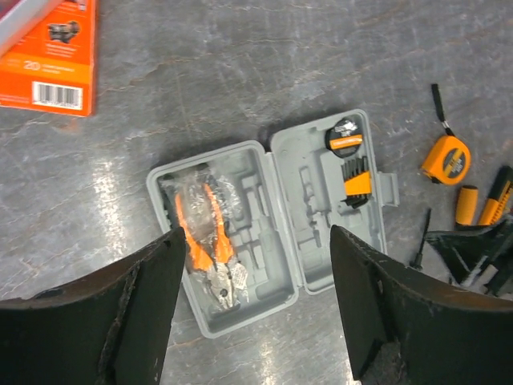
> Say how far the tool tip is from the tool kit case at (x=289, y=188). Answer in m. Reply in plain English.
0.216 m away.
